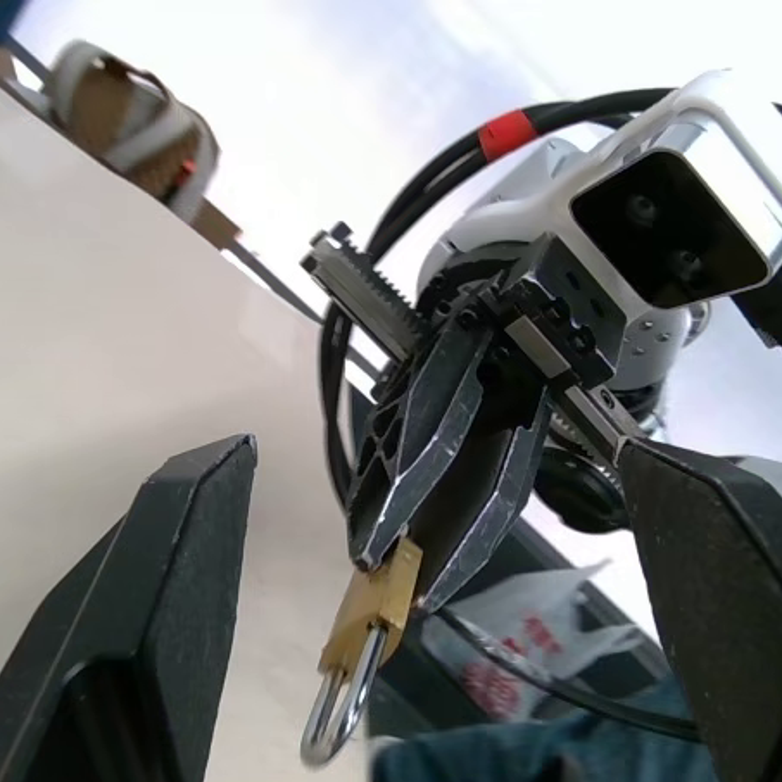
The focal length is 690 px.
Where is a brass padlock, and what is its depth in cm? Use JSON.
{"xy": [373, 611], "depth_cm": 11.9}
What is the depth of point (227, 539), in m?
0.088
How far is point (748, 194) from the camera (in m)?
0.142
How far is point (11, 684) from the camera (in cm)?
5.9
